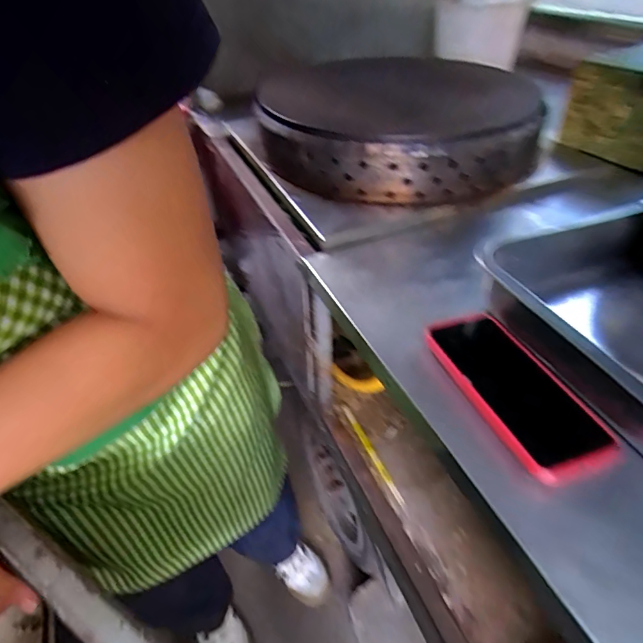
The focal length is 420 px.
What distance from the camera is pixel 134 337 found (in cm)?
21.1

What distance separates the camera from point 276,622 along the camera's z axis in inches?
36.00

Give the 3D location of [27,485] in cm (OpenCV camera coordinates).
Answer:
(-28.0, 15.6, 40.2)

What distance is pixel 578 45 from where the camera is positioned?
2.902ft

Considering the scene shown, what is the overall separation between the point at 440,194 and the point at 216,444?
436 mm

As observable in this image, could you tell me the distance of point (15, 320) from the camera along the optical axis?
18.9 cm

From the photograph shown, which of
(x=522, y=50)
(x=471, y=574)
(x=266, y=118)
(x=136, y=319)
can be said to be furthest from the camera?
(x=522, y=50)

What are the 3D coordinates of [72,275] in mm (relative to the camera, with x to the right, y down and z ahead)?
(-113, -21, 190)

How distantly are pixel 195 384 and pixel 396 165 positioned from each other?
1.201 feet

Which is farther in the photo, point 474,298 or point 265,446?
point 265,446

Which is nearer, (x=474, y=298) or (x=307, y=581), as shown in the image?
(x=474, y=298)

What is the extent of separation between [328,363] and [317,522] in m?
0.65

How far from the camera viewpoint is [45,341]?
0.672ft

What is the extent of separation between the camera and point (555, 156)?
66.0 centimetres

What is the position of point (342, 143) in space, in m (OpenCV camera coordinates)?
(0.028, -0.233, 0.551)

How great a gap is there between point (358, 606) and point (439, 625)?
17.40 inches

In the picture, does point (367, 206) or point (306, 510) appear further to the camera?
point (306, 510)

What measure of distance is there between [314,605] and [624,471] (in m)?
0.87

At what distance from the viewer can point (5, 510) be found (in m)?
0.31

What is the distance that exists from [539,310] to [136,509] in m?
0.46

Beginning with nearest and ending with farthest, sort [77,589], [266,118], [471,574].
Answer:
[77,589] < [471,574] < [266,118]

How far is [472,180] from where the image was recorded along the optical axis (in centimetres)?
56.2

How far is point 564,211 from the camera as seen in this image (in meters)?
0.60
